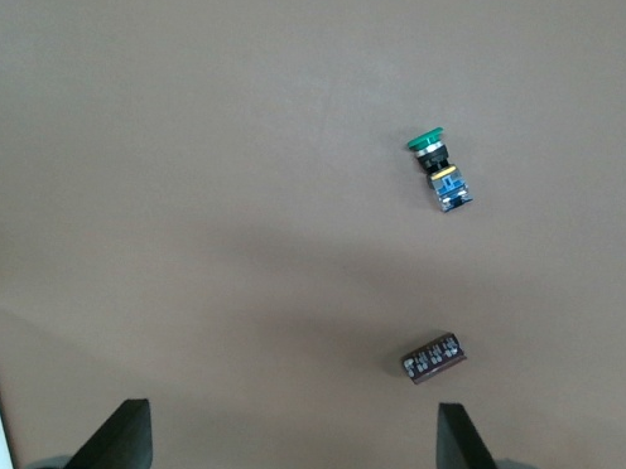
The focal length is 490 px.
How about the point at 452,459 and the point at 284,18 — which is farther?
the point at 284,18

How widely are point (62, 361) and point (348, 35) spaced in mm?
478

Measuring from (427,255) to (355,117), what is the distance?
0.526 ft

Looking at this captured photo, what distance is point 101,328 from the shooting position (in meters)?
0.56

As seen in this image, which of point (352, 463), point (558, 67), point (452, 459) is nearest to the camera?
point (452, 459)

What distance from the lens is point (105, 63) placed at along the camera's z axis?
51.8 centimetres

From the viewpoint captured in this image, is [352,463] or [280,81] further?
[352,463]

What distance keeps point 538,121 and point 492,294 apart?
0.18 meters

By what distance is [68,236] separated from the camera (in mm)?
546

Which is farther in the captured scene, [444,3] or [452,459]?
[444,3]

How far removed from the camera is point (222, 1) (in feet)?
1.63

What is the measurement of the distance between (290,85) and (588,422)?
1.570 ft

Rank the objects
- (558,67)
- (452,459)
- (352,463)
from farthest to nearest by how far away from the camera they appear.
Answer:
(352,463) → (558,67) → (452,459)

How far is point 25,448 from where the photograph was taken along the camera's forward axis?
0.58 metres

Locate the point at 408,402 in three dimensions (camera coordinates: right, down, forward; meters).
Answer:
(0.105, 0.184, 0.528)

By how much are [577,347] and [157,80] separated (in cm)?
52.3

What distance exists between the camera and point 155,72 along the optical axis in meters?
0.51

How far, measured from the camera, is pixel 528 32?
46.9cm

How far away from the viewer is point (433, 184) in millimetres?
465

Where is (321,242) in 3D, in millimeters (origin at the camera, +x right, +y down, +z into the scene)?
(9, 9, 517)

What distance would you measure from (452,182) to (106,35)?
385 millimetres

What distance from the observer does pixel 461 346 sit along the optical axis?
0.51 metres

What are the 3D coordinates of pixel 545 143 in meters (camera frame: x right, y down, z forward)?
(0.234, -0.092, 0.480)
